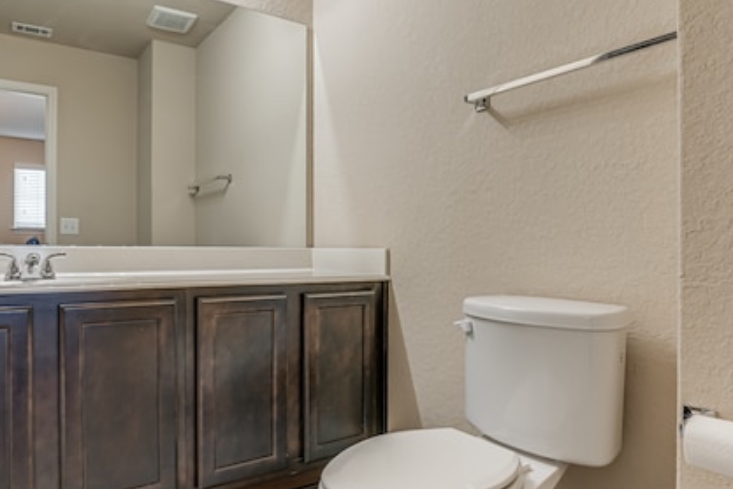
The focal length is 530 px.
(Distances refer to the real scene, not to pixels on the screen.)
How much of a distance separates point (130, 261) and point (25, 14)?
968 millimetres

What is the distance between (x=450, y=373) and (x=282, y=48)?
5.32 ft

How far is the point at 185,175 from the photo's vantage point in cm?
217

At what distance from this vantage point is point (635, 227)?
131cm

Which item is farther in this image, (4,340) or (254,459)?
(254,459)

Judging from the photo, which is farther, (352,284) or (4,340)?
(352,284)

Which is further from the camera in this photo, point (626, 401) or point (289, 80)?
point (289, 80)

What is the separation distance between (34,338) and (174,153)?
1.05 m

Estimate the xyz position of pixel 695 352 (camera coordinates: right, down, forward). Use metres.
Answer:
(0.46, 0.15, 0.78)

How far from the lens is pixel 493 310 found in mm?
1366

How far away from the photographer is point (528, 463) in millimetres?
1240

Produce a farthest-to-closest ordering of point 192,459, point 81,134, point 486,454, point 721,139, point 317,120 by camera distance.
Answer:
point 317,120, point 81,134, point 192,459, point 486,454, point 721,139

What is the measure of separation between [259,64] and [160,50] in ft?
1.40

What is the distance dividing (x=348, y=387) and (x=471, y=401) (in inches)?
24.8

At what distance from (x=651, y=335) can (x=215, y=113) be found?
1.82 m

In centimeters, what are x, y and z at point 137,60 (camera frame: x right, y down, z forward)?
(-94, -75, 210)

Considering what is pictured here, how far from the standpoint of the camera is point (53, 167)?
1.89 metres

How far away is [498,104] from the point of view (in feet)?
5.36

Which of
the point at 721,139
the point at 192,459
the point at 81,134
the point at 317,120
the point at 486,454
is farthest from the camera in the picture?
the point at 317,120

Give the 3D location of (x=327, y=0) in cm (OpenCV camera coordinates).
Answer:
(-18, -110, 240)

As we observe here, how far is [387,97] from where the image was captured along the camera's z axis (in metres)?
2.05

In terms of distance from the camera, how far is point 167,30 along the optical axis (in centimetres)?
215

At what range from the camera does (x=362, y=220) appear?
2.17 metres
